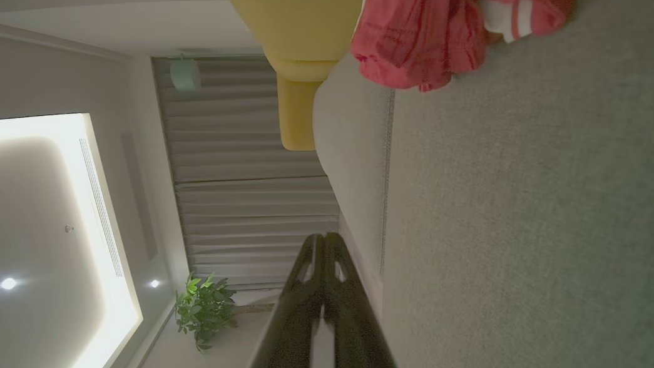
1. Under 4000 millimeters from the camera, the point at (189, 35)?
yep
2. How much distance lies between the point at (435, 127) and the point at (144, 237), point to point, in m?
roughly 3.721 meters
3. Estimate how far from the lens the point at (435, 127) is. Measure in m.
roughly 0.254 meters
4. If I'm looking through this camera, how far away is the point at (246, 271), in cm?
roughly 382.8 centimeters
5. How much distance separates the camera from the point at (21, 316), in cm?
roughly 183.3 centimeters
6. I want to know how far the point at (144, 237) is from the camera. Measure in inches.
roughly 129.2 inches
